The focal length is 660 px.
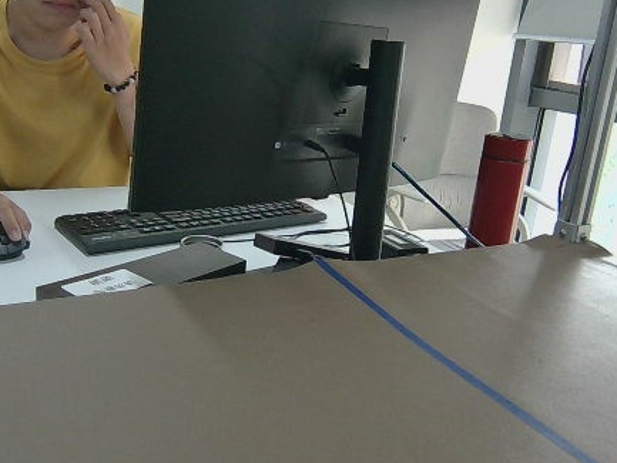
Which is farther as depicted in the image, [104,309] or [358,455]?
[104,309]

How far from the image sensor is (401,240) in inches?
40.67

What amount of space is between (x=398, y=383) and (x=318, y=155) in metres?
0.392

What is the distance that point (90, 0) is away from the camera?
3.256 feet

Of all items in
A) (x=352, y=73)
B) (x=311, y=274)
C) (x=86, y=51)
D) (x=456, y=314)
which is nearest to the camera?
(x=456, y=314)

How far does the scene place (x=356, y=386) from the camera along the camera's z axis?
1.588 feet

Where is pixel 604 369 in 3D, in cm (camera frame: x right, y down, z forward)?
(24.4, 11.4, 55.5)

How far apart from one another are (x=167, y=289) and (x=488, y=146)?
50.5cm

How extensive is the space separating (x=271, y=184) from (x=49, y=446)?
459 millimetres

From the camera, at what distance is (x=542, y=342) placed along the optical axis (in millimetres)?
591

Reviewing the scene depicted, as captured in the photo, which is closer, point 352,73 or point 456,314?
point 456,314

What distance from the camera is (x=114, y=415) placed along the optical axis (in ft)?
1.365

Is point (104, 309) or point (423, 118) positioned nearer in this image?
point (104, 309)

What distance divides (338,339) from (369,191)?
0.270 m

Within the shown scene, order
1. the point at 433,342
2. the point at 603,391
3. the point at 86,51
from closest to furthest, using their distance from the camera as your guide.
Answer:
the point at 603,391
the point at 433,342
the point at 86,51

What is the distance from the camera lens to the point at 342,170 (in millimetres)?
860

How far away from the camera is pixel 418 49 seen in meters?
0.874

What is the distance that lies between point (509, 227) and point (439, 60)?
0.249m

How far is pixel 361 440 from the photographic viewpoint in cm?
42.2

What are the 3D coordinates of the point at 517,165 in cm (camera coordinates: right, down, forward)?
(27.8, -8.8, 88.2)

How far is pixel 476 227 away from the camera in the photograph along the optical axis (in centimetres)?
91.7

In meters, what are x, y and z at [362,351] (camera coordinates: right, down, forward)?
(0.043, 0.096, 0.535)

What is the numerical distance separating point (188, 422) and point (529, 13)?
238.0 cm
